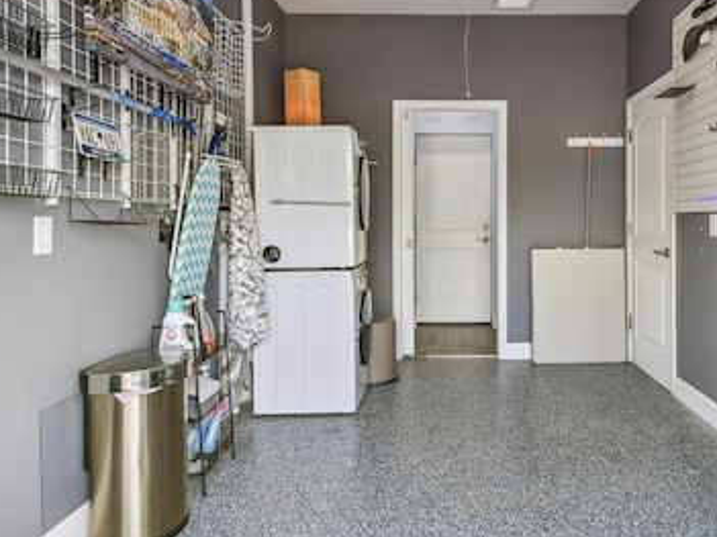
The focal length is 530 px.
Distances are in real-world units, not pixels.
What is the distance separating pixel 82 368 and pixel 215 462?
895 millimetres

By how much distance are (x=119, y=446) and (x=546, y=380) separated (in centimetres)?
277

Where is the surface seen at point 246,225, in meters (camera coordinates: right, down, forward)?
(-0.58, -0.25, 3.08)

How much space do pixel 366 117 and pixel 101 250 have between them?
2.72 metres

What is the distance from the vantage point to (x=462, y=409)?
10.8 feet

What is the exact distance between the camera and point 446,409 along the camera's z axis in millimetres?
3326

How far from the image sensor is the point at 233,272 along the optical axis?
305cm

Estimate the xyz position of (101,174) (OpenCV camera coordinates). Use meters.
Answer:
(-0.91, -0.36, 2.15)

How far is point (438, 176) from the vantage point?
6.12 m

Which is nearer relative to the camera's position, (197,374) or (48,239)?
(48,239)

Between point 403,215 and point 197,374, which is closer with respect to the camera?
point 197,374

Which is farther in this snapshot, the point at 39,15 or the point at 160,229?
the point at 160,229

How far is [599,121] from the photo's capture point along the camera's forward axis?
4093 millimetres

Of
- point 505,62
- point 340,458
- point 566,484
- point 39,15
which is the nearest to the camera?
point 39,15

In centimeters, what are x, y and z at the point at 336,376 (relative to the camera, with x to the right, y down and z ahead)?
(-10, 63, 331)

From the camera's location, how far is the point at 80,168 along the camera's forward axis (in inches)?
80.8

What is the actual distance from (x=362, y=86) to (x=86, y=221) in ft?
9.41

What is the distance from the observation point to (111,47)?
6.75 ft

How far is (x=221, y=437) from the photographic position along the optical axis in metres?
2.91

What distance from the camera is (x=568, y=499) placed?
2168 mm

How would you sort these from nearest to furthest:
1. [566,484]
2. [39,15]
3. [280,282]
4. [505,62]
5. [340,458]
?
1. [39,15]
2. [566,484]
3. [340,458]
4. [280,282]
5. [505,62]

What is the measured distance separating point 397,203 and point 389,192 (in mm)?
111

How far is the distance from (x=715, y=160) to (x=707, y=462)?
5.16 ft
